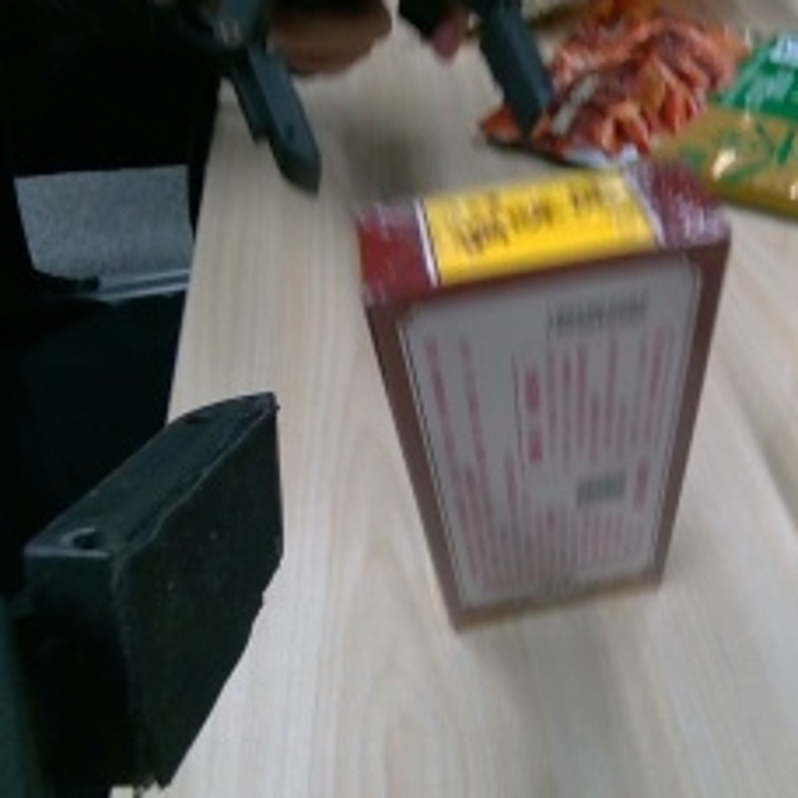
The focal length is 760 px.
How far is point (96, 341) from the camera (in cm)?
37.8
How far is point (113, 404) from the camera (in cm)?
35.6
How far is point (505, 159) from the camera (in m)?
0.359
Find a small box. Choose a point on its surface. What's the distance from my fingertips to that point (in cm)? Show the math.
Where the fingertips would meet: pixel (559, 422), depth ≈ 11.2 cm
Small box: pixel (544, 281), depth ≈ 11.9 cm
Forward = object depth - fingertip depth = 11.9 - 11.2 = 0.7 cm
Right of the fingertips ≈ -0.2 cm
Down from the fingertips ≈ -2.2 cm
Distance = √(forward² + right² + down²) = √(0.7² + (-0.2)² + (-2.2)²) = 2.3 cm
